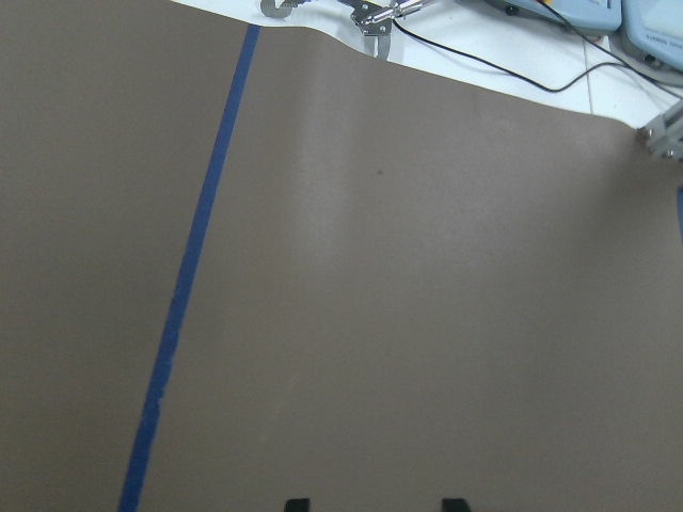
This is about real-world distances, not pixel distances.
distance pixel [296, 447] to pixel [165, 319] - 11.0 cm
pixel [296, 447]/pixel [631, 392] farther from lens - pixel [631, 392]
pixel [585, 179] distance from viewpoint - 42.6 cm
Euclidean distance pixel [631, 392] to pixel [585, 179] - 17.9 cm
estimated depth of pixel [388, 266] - 35.3 cm
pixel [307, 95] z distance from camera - 39.6 cm
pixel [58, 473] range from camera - 26.2 cm
